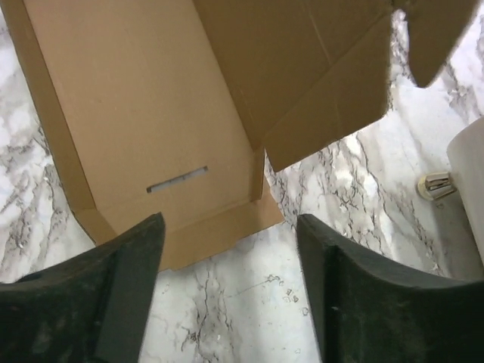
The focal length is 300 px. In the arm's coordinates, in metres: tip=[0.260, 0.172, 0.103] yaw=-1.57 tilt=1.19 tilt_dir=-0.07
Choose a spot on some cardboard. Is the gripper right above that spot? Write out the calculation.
Cardboard: pixel (160, 116)
Where the gripper would land: (215, 237)
Gap right in the image ≈ -0.046 m
Gap up in the image ≈ 0.094 m
Image right, in the arm's axes = (cos(yaw), sin(yaw)) = (cos(-1.57), sin(-1.57)) = (0.001, -1.000)
Image up, in the arm's axes = (-sin(yaw), cos(yaw)) = (1.000, 0.001)
Move = gap right × image right + gap up × image up = -0.046 × (0.001, -1.000) + 0.094 × (1.000, 0.001) = (0.094, 0.046) m
New position = tip + move = (0.260, 0.172) + (0.094, 0.046) = (0.354, 0.218) m
Length of the move = √(0.094² + 0.046²) = 0.105 m
Lined up (within 0.02 m)? 0.105 ≥ 0.02, so no
